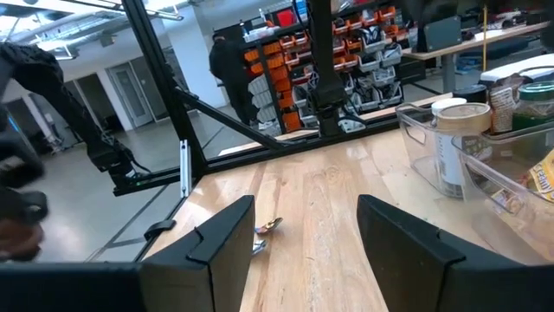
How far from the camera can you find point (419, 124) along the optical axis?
392 mm

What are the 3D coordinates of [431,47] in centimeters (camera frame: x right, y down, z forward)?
(107.3, -76.7, 194.0)

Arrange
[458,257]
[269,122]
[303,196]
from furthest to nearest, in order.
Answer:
1. [269,122]
2. [303,196]
3. [458,257]

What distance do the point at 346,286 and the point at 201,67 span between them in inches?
203.56

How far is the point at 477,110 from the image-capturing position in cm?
34.5

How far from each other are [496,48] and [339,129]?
2662 millimetres

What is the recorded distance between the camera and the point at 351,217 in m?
0.411

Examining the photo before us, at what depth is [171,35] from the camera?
15.808 ft

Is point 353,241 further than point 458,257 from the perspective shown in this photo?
Yes

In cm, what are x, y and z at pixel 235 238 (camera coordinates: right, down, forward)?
(-1.2, 2.2, 7.6)

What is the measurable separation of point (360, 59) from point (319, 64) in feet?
5.418

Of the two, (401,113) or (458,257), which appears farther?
(401,113)

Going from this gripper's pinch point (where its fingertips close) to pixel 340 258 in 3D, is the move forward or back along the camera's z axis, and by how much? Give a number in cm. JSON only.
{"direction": "forward", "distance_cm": 23.3}

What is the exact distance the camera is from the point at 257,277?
354mm

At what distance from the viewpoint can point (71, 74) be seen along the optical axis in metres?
4.656

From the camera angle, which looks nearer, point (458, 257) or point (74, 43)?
point (458, 257)

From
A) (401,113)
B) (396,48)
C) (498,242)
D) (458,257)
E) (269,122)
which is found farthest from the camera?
(269,122)

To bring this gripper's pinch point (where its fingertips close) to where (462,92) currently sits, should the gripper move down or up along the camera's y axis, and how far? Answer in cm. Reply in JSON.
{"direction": "up", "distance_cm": 11.6}

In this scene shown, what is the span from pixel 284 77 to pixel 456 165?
2263 millimetres

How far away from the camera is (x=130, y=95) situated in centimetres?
485.6

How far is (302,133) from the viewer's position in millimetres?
772

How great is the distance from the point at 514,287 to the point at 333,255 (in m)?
0.326

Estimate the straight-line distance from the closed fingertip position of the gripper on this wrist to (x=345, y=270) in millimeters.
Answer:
250

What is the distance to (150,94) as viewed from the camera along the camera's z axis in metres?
4.862

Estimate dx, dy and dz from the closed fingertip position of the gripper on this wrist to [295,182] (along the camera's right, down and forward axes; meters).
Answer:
(0.024, 0.033, 0.456)

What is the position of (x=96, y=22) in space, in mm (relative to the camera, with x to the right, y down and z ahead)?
(-2945, -2179, 4473)

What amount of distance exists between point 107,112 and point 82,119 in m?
4.979
